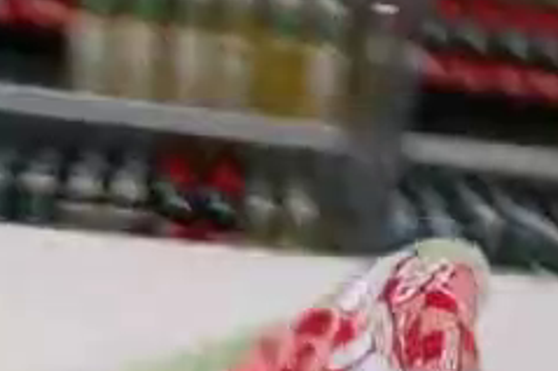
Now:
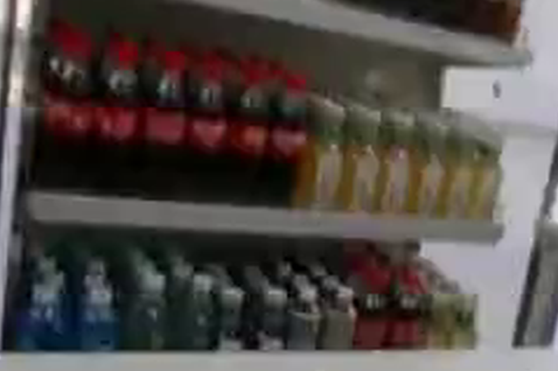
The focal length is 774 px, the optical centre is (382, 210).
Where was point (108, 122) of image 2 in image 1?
[467, 76]
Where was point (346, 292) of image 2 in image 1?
out of view
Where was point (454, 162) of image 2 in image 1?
out of view
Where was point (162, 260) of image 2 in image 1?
[490, 197]
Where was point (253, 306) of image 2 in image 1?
out of view
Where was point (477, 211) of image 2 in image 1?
out of view
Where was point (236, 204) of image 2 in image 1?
out of view
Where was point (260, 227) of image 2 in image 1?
out of view
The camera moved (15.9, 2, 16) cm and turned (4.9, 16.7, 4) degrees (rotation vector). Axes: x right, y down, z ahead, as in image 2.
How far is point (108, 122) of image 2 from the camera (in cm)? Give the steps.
In image 1: (467, 76)
Lens distortion: small
Without the rotation = (467, 76) rotated by (-4.9, -16.7, -4) degrees = (233, 145)
Shift in x = 233 - 108 = 125 px
Pixels from centre = 233 - 382 = -149 px
Depth = (focal length × move right - pixels from centre × move ahead) / shift = (774 × 15.9 - (-149) × 16) / 125 = (12306.6 - (-2384)) / 125 = 14690.6 / 125 = 117.5 cm
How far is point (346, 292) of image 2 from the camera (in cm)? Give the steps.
In image 1: out of view, so can't triangulate
Depth ≈ 142.9 cm
